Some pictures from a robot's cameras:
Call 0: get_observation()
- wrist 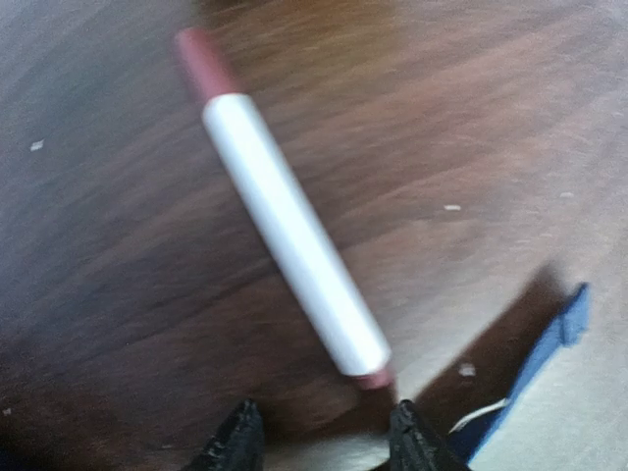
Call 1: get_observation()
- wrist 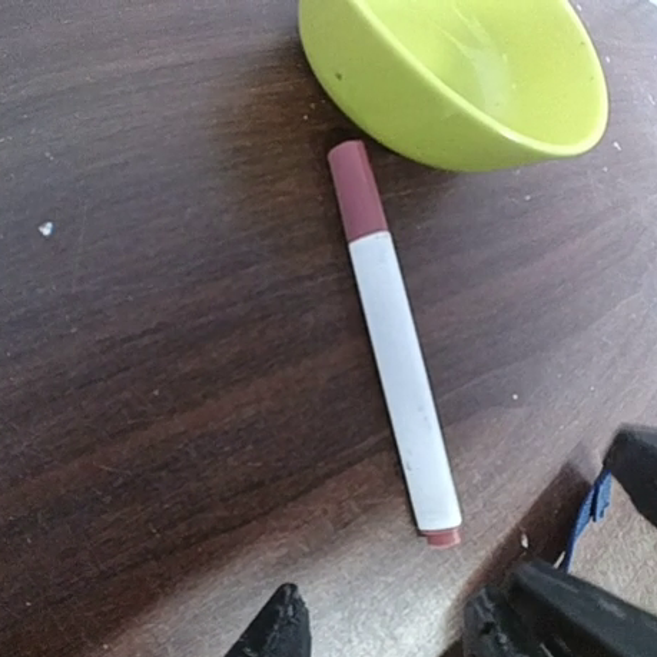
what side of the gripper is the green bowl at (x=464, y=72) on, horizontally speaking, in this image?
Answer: right
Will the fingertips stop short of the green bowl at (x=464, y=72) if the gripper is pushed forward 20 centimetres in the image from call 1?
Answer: no
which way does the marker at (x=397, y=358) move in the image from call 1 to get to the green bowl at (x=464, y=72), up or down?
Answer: up
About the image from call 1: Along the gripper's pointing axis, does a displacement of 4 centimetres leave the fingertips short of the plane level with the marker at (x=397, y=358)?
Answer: yes
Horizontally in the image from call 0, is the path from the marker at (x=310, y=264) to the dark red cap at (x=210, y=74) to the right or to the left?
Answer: left
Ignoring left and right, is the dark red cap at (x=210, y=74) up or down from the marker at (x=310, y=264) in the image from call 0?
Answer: up
